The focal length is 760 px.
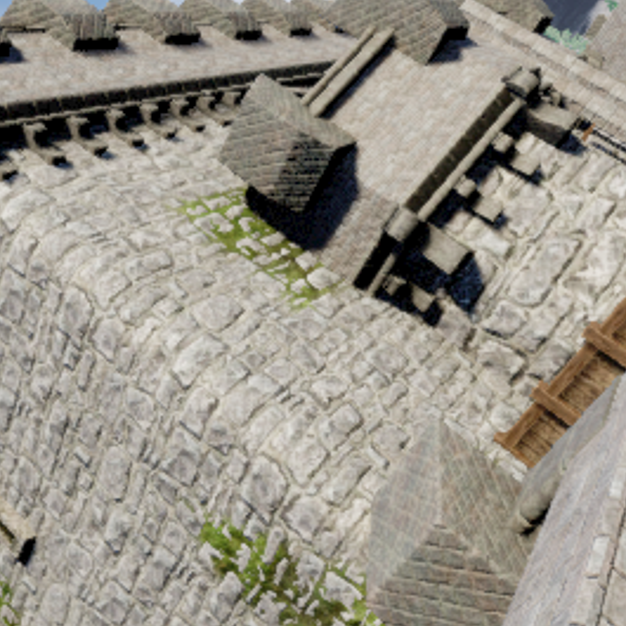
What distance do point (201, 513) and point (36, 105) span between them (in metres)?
7.29

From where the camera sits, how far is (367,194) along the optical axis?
12.7m

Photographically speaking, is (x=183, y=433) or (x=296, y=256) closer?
(x=183, y=433)

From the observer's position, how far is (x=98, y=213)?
1146 cm

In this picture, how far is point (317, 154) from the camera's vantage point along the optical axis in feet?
40.2

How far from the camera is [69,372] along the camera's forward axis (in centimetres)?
1117

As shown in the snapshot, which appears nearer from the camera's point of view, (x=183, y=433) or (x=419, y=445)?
(x=419, y=445)

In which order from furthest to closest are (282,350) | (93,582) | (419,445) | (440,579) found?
(93,582) → (282,350) → (419,445) → (440,579)

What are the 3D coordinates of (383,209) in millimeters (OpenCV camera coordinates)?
(1133, -1783, 12642)

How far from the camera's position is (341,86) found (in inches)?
510

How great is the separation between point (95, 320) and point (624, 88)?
12794mm

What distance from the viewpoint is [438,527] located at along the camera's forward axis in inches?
264

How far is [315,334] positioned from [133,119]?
20.0ft

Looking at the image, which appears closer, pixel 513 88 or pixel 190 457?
pixel 190 457

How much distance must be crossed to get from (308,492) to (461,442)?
2.82 m

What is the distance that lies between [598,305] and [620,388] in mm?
6037

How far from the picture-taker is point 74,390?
1126 cm

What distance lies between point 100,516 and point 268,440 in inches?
147

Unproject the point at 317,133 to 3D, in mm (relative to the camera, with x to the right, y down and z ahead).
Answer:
(46, -2996, 12268)

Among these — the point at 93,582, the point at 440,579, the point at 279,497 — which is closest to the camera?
the point at 440,579

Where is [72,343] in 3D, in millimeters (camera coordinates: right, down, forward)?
(-3582, 419, 10942)

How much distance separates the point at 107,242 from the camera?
11026 mm

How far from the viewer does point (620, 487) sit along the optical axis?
486 centimetres
